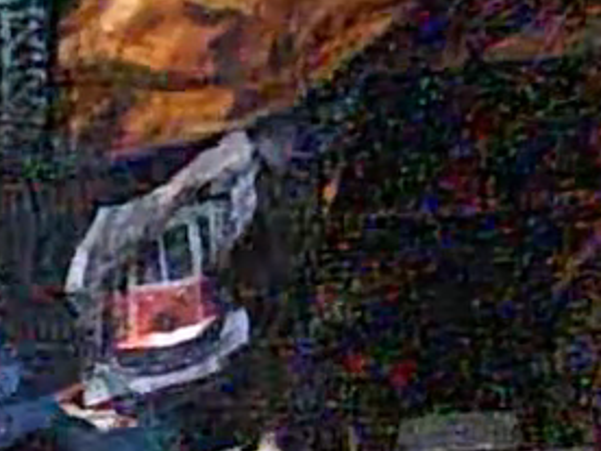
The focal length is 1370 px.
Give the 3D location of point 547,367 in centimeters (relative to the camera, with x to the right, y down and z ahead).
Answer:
(11.3, 6.5, 64.4)

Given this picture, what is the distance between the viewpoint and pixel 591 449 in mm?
641

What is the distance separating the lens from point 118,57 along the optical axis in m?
0.317

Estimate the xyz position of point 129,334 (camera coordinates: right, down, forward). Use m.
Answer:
(-0.065, 0.041, 0.516)

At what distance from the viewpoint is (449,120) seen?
541 millimetres

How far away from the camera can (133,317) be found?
1.681 feet

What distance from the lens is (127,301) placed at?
50.6cm

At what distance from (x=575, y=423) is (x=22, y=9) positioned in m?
0.423

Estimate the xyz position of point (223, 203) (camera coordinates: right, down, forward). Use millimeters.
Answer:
(-28, -8, 505)

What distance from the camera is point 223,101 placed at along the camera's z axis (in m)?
0.343

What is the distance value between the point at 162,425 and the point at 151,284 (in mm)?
143

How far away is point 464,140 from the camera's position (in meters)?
0.556

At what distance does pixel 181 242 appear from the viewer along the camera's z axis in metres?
0.503

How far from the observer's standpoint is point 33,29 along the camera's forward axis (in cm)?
29.1
